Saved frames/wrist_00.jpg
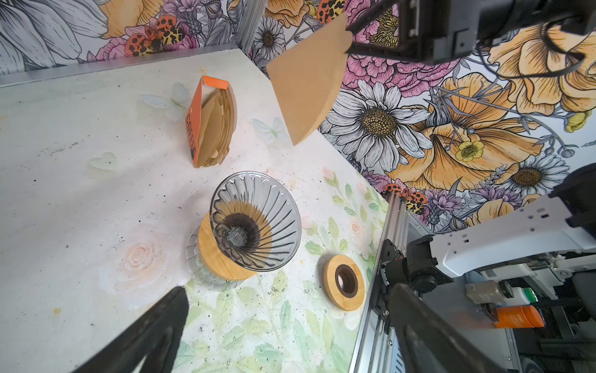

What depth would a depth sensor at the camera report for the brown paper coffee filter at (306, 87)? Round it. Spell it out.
nine inches
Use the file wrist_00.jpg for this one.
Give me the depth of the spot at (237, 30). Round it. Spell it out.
twenty-eight inches
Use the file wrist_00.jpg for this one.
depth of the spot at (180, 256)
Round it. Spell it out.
thirteen inches
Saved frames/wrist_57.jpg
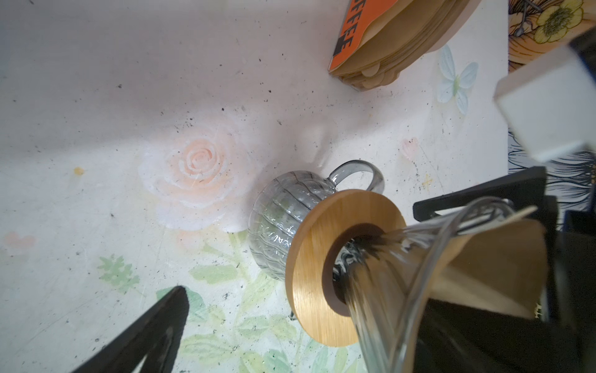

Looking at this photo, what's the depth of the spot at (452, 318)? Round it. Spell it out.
three inches
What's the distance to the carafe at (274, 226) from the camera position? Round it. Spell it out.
seven inches
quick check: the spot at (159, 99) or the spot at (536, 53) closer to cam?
the spot at (159, 99)
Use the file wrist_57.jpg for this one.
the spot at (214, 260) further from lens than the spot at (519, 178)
yes
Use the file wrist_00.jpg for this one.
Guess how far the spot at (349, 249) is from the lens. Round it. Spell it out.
twenty inches
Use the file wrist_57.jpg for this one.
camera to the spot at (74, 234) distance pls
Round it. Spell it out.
seven inches
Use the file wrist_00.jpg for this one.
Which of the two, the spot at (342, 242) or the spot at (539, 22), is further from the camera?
the spot at (342, 242)
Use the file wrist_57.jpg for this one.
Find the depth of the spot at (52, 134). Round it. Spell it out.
six inches
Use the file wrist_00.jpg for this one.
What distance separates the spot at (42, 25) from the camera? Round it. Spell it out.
thirteen inches
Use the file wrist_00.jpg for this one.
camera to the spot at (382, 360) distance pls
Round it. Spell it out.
sixteen inches
